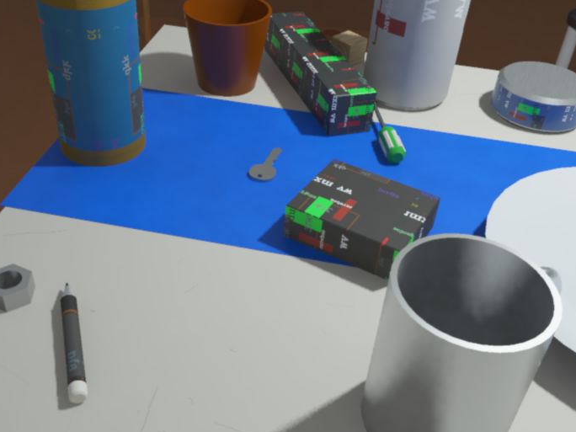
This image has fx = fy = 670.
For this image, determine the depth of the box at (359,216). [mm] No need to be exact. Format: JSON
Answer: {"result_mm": 457}
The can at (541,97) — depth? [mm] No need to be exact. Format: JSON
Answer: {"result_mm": 605}
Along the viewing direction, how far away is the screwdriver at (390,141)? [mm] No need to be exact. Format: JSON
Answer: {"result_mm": 563}
